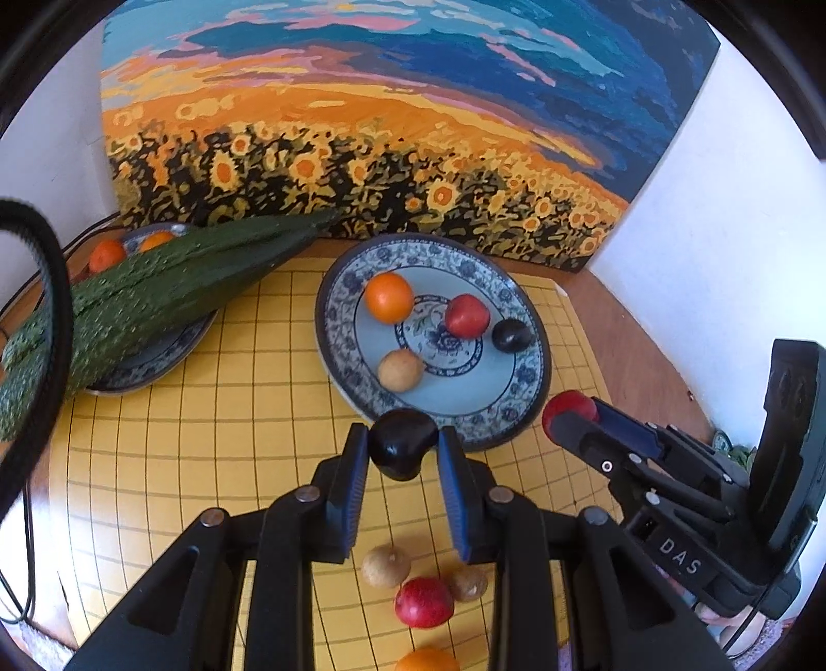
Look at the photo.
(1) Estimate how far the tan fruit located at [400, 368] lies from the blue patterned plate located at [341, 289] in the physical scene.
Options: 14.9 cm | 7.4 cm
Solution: 7.4 cm
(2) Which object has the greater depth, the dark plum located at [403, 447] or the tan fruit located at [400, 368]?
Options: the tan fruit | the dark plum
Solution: the tan fruit
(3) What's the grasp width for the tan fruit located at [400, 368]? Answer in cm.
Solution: 2.5 cm
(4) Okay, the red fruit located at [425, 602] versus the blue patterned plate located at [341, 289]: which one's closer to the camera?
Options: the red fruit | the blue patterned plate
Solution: the red fruit
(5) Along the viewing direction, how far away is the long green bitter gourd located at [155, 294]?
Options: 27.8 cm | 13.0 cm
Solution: 13.0 cm
